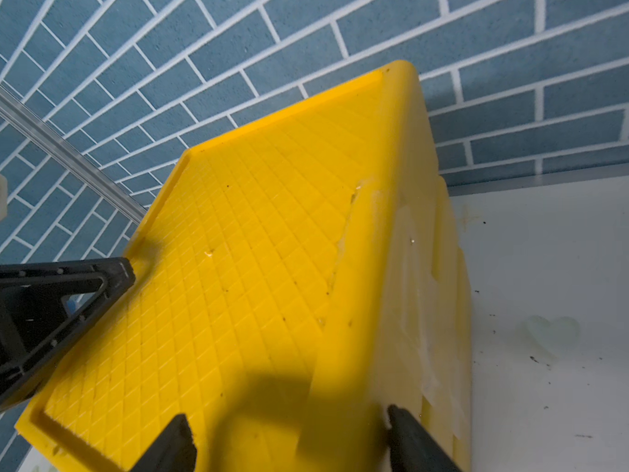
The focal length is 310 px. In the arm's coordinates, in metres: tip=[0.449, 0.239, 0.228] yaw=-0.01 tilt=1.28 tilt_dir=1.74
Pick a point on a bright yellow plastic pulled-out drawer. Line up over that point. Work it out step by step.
Bright yellow plastic pulled-out drawer: pixel (288, 320)
Going straight down, the gripper lands at: (299, 427)
Error right in the image ~ -0.001 m
Error up in the image ~ 0.033 m
Image right, in the arm's axes = (cos(yaw), sin(yaw)) = (cos(-0.01), sin(-0.01)) = (1.000, -0.010)
Image up, in the arm's axes = (-sin(yaw), cos(yaw)) = (0.010, 1.000)
Move = error right * image right + error up * image up = -0.001 * (1.000, -0.010) + 0.033 * (0.010, 1.000) = (-0.001, 0.033) m
Target = tip + move = (0.449, 0.239) + (-0.001, 0.033) = (0.448, 0.272) m
Length of the move = sqrt((-0.001)**2 + 0.033**2) = 0.033 m
Lined up to begin with (within 0.02 m)? 0.033 >= 0.02, so no
